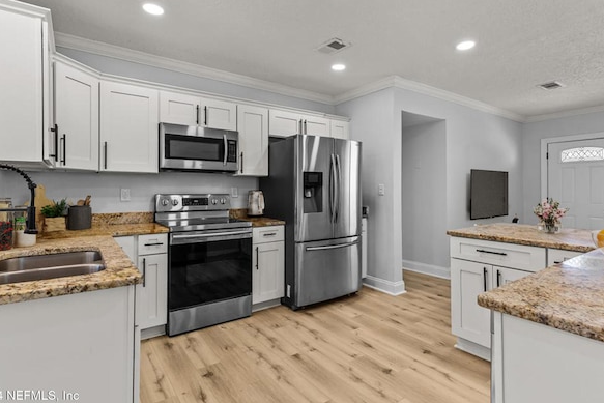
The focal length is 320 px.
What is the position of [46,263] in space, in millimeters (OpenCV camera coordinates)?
(-1381, 334, 1704)

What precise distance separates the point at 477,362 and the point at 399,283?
59.8 inches

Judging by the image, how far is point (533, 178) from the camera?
19.2ft

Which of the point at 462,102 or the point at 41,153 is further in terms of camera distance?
the point at 462,102

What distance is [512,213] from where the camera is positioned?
5733mm

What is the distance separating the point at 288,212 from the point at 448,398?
6.56 feet

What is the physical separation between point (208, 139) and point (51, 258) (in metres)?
1.75

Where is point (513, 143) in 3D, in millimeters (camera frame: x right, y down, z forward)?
(3737, -1031, 5696)

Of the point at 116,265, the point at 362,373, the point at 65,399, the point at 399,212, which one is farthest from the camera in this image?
the point at 399,212

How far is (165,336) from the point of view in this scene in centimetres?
268

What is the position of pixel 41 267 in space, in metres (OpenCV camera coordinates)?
(-1.39, 0.35, 1.69)

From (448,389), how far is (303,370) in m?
0.91

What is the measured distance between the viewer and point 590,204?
5234 mm

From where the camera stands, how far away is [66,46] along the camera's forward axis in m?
2.69

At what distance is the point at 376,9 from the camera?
7.69ft

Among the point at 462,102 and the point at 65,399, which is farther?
the point at 462,102

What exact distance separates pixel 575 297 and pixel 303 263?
8.08 ft

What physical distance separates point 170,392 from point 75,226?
1.52 meters

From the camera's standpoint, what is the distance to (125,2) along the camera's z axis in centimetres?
224

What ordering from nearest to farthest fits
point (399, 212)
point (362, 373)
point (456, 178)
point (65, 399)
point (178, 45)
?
point (65, 399) < point (362, 373) < point (178, 45) < point (399, 212) < point (456, 178)

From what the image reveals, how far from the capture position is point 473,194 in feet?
15.5

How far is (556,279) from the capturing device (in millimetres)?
1109

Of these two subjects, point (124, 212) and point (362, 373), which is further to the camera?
point (124, 212)
